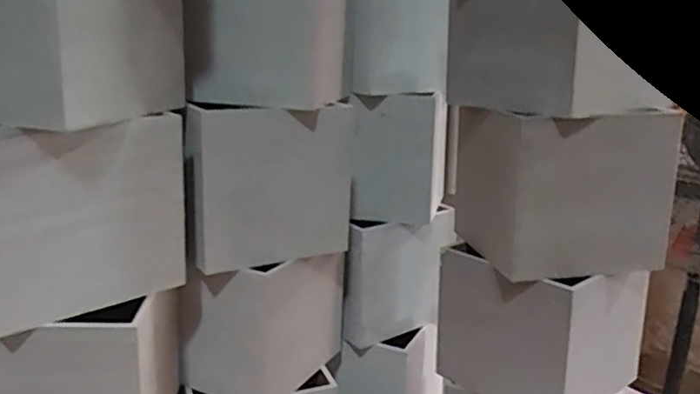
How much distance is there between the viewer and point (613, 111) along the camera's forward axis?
37.6 cm

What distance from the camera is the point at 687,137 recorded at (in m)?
1.27

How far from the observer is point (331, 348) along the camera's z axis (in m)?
0.51

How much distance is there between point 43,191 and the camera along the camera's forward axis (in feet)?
1.02

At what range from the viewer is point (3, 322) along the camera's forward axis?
0.32m

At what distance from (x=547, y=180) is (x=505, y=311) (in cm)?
10.5

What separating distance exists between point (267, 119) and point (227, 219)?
0.07m

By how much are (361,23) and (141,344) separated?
288 mm

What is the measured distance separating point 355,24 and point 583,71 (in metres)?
0.19

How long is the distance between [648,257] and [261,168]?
0.27 meters

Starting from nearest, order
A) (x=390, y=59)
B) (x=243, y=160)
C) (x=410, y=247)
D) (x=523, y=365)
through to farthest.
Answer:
(x=243, y=160) < (x=523, y=365) < (x=390, y=59) < (x=410, y=247)

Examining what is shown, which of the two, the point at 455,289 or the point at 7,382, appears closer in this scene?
the point at 7,382

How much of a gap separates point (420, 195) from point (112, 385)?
280 millimetres

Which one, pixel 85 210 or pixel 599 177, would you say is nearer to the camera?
pixel 85 210

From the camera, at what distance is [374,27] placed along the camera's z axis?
477 millimetres

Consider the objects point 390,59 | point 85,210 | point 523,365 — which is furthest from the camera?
point 390,59

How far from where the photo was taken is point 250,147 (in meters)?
0.39

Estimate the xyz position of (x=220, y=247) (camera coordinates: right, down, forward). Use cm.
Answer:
(-8.6, 3.3, 40.3)

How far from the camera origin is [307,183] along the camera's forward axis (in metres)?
0.42

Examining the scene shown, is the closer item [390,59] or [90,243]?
[90,243]

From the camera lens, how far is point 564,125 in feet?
1.23

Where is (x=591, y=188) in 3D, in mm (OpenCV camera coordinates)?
(155, -6, 391)

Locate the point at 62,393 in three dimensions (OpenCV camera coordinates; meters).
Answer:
(-0.158, 0.108, 0.333)
